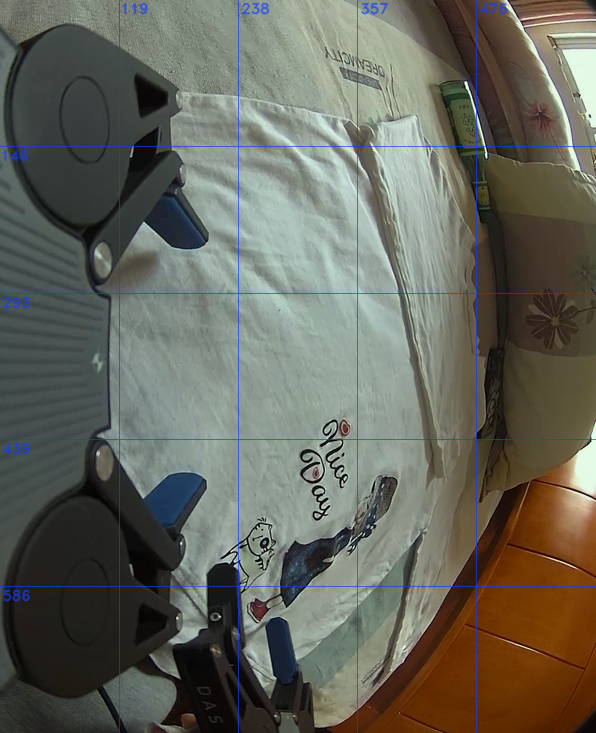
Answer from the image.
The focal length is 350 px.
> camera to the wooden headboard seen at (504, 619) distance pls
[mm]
519
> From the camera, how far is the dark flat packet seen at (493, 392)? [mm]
533
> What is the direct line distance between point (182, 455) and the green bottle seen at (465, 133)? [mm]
545
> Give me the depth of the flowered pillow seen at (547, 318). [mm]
467
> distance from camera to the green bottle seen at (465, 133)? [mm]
383
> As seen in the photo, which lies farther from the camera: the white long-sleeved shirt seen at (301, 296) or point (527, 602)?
point (527, 602)
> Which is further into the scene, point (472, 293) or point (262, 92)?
point (472, 293)
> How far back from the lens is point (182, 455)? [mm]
165
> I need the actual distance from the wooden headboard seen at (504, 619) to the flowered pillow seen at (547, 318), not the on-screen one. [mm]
661
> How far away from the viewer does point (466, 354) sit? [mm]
412
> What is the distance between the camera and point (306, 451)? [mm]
226
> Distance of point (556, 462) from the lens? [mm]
553
